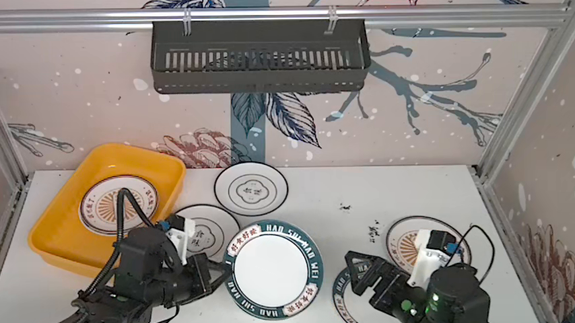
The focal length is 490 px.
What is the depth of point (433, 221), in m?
1.11
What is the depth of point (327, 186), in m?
1.19
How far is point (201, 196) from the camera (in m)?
1.17
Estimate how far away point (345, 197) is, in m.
1.17
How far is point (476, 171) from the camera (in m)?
1.25
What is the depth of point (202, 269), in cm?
77.0
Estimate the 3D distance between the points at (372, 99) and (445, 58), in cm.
16.7
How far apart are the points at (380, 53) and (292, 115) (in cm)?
23.6
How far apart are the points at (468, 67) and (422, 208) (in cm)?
32.4
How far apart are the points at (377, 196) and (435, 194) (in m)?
0.14
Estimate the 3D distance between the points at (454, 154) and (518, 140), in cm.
13.9
